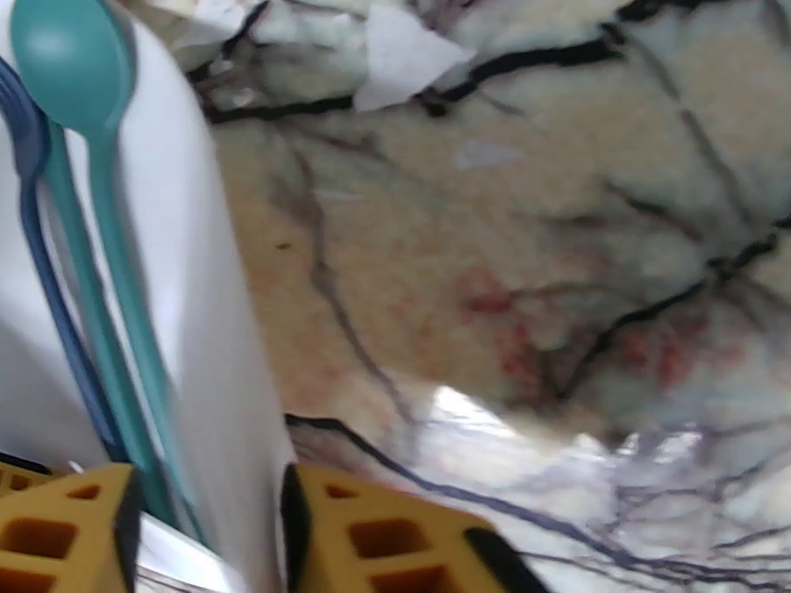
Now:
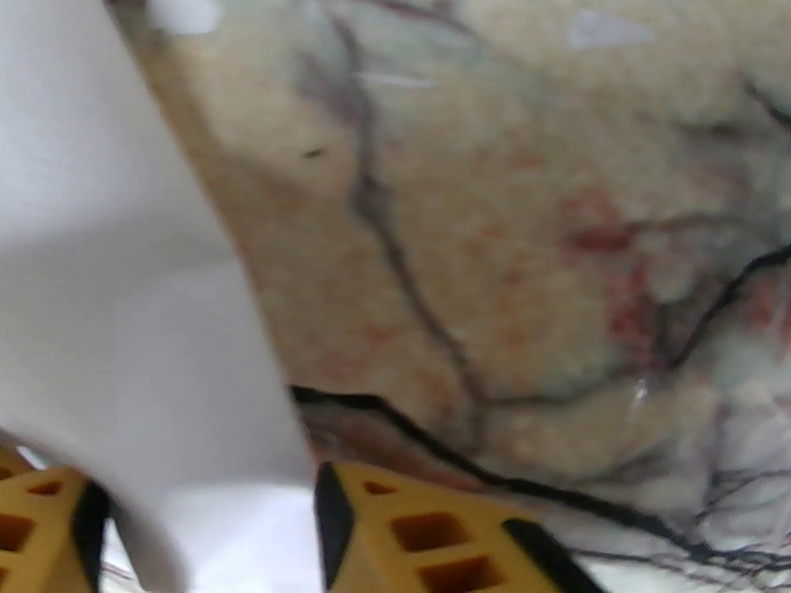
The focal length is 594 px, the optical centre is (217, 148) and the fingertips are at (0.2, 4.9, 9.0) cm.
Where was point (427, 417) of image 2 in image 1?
[374, 435]
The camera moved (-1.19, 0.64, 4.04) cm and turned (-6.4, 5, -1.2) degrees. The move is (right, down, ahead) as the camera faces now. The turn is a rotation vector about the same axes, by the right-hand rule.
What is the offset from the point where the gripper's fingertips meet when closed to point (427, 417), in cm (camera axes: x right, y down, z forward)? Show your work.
In image 1: (374, 435)
Lens distortion: small
Without the rotation = (374, 435) rotated by (6.4, -5, 1.2) degrees = (309, 355)
Shift in x = 309 - 427 = -118 px
Pixels from centre = 309 - 217 = 92 px
Depth = (focal length * move right - pixels from centre * move ahead) / shift = (594 * (-1.19) - 92 * 4.04) / (-118) = (-706.86 - 371.68) / (-118) = -1078.54 / (-118) = 9.1 cm
Right of the camera ~ 3.7 cm
Down from the camera ~ 4.7 cm
Offset = (right, down, depth) - fingertips = (3.7, 4.7, 9.1) - (0.2, 4.9, 9.0) = (3.5, -0.2, 0.1) cm
Between the fingers? maybe
